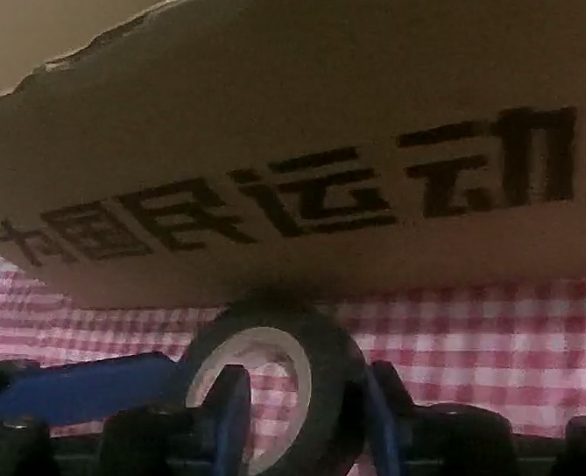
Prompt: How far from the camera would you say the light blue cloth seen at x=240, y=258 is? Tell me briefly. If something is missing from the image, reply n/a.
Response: n/a

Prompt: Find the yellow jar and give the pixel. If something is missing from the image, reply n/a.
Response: n/a

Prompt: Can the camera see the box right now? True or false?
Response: True

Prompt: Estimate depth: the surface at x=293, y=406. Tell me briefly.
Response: The depth is 5.9 inches.

